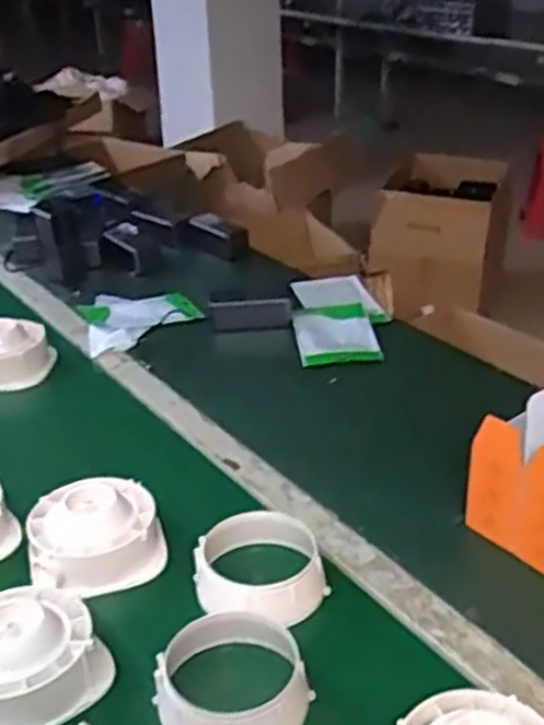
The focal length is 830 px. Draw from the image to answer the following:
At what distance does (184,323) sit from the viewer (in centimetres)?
131.2

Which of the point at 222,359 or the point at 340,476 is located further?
the point at 222,359

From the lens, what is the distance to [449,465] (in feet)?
3.165

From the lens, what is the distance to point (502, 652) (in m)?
0.742

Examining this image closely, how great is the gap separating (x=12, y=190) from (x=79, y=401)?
0.917m

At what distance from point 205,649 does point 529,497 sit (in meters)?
0.341

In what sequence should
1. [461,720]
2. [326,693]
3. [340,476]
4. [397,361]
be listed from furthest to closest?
1. [397,361]
2. [340,476]
3. [326,693]
4. [461,720]

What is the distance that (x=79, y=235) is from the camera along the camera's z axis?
1.514 meters

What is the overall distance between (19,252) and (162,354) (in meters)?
0.486

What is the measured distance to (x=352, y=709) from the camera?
0.791 metres

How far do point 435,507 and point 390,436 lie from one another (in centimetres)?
14.2

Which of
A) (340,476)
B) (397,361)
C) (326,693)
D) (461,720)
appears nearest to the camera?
(461,720)

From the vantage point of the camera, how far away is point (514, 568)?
0.826m

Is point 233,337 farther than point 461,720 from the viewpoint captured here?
Yes

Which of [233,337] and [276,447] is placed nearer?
[276,447]

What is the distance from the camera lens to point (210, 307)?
1.297m

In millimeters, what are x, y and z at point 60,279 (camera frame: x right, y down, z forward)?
(-378, -148, 1522)

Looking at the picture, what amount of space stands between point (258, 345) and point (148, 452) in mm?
291

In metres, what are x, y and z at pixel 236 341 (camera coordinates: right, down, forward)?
(-0.053, -0.031, 1.281)

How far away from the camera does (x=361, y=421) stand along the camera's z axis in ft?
3.542

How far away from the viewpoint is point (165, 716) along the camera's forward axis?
2.241ft

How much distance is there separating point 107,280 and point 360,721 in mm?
975

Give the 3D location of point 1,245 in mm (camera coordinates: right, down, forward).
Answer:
(-506, -218, 1599)
